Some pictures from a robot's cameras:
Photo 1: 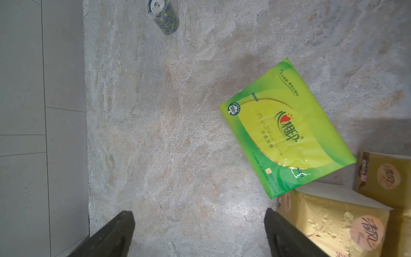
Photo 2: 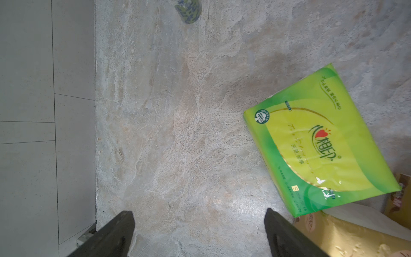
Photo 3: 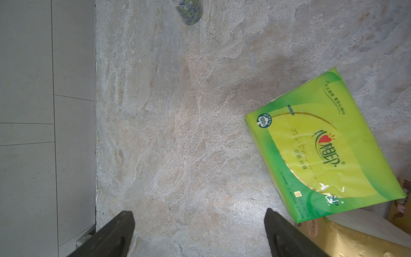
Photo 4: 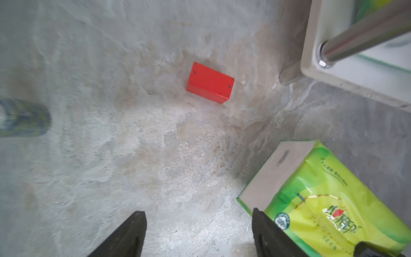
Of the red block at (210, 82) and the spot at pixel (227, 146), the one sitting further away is the spot at pixel (227, 146).
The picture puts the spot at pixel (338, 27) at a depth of 170 millimetres.
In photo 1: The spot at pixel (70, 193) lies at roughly 355 millimetres from the camera.
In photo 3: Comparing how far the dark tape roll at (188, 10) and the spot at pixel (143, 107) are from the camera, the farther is the spot at pixel (143, 107).
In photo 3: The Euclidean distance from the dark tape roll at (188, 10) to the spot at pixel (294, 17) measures 152 millimetres.
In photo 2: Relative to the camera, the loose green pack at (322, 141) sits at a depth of 145 millimetres.
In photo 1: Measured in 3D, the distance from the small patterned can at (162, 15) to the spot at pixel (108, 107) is 214 millimetres.
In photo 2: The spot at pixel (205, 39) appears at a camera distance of 243 millimetres.
